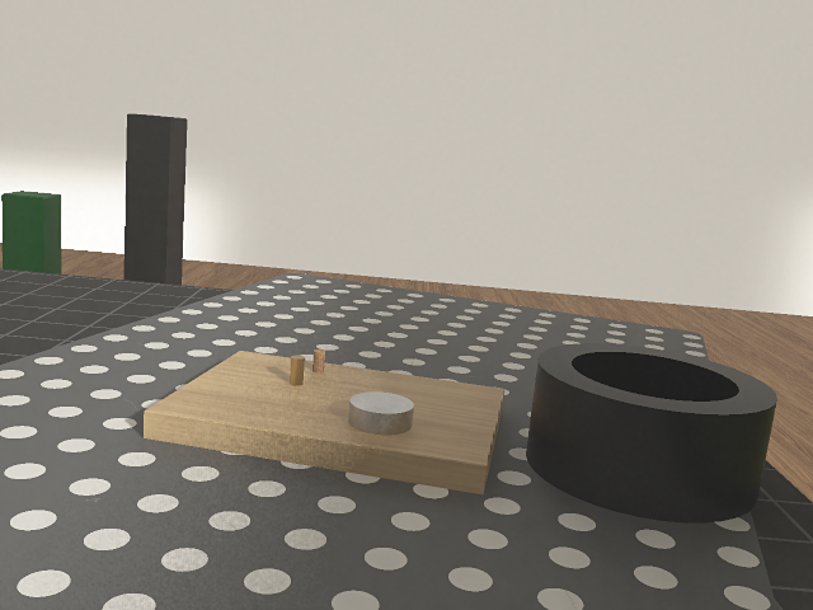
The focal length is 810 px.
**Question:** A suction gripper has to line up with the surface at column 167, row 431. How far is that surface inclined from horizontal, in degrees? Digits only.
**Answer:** 90

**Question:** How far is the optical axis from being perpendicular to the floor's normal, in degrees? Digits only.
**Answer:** 12

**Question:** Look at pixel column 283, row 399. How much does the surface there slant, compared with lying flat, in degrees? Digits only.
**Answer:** 0

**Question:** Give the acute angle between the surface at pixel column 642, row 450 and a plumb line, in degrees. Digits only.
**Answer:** 0

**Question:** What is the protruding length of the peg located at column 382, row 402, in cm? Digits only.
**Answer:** 1

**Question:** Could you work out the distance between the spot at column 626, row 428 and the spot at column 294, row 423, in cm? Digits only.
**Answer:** 15

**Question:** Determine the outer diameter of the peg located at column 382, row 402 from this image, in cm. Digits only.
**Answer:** 3

